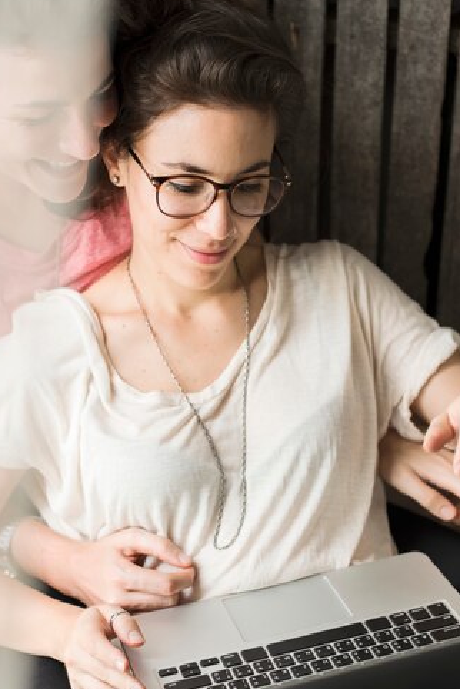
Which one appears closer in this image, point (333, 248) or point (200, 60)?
point (200, 60)

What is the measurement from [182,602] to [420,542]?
1.12 feet

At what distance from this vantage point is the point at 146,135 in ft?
3.72

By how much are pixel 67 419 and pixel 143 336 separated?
0.41ft

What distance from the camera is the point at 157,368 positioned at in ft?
3.99

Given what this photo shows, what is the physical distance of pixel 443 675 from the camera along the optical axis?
3.32 ft

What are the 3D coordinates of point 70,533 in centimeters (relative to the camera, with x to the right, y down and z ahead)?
(-18, 21, 123)

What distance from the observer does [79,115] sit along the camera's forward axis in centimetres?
108

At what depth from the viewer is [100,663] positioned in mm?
1022

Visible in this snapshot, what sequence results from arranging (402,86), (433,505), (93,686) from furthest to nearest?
(402,86), (433,505), (93,686)

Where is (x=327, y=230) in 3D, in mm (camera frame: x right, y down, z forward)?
(154, -179, 1755)

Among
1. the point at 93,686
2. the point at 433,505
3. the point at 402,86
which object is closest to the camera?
the point at 93,686

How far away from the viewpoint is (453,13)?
1.58 meters

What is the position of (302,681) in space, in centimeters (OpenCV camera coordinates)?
(6, 27, 89)

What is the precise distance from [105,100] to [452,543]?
667 millimetres

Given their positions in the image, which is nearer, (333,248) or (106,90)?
(106,90)

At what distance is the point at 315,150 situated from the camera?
1.67 m

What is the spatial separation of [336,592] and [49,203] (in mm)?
523

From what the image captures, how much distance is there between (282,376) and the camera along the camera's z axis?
1.23 meters

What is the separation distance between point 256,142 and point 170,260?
0.52ft

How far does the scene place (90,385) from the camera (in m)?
1.18

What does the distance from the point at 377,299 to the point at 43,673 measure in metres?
0.56

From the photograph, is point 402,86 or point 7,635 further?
point 402,86
